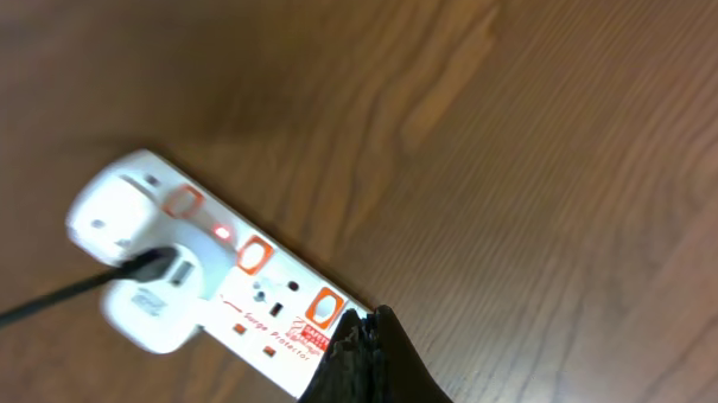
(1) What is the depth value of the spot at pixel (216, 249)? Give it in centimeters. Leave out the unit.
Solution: 20.6
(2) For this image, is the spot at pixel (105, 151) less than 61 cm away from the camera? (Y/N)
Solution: Y.
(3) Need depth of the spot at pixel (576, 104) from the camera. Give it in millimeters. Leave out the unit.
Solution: 270
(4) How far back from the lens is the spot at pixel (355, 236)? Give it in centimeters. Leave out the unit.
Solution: 26.0
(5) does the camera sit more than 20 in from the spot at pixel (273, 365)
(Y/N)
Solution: N.
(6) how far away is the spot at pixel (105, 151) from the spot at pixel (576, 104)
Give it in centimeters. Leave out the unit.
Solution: 32.8
